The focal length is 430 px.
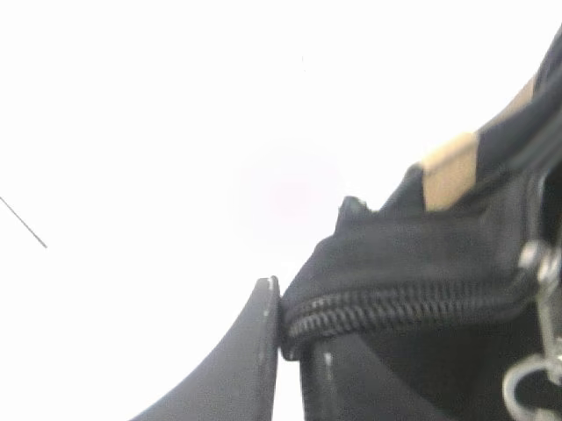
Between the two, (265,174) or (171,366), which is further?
(265,174)

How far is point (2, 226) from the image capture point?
423mm

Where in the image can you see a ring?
[510,386]

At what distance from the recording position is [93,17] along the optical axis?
1.447 ft

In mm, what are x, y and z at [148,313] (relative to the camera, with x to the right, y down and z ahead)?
(-99, 88, 324)

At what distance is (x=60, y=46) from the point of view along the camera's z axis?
1.400ft

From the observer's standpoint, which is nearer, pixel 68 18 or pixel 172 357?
pixel 172 357

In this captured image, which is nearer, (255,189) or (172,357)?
(172,357)

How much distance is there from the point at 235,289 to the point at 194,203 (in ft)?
0.340

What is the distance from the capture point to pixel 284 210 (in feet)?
1.168

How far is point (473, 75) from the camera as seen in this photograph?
407 mm

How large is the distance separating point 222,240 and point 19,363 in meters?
0.172

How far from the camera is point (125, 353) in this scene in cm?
30.7

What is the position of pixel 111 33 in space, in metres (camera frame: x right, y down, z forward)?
(-0.179, -0.171, 0.458)

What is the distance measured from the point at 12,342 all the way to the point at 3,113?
21.4 centimetres

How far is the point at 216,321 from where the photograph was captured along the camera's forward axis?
0.305 metres

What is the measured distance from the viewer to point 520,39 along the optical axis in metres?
0.424

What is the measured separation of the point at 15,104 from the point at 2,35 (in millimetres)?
63
